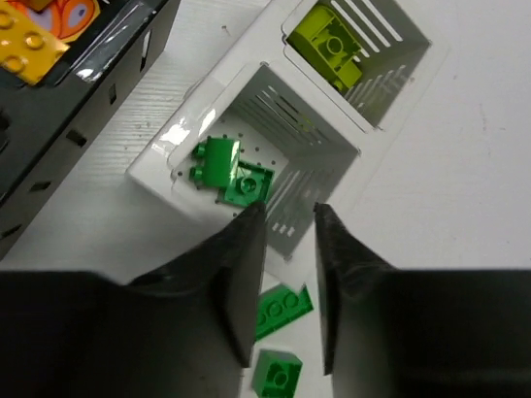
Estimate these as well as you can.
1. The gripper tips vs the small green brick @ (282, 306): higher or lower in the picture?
higher
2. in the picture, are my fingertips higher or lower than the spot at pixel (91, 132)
lower
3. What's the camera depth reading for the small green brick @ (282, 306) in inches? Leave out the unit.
12.9
